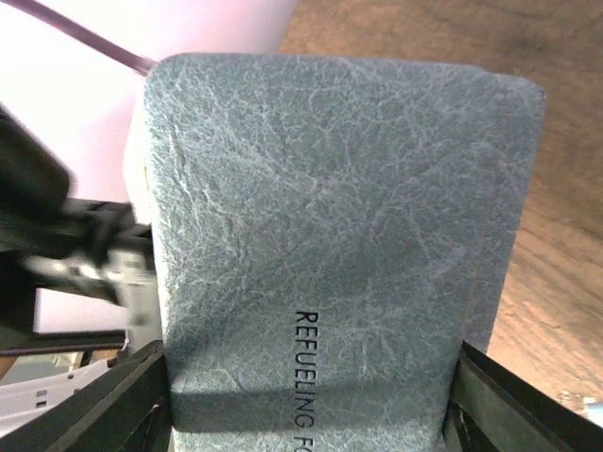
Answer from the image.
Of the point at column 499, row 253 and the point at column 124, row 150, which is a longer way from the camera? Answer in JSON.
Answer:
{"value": "point at column 124, row 150"}
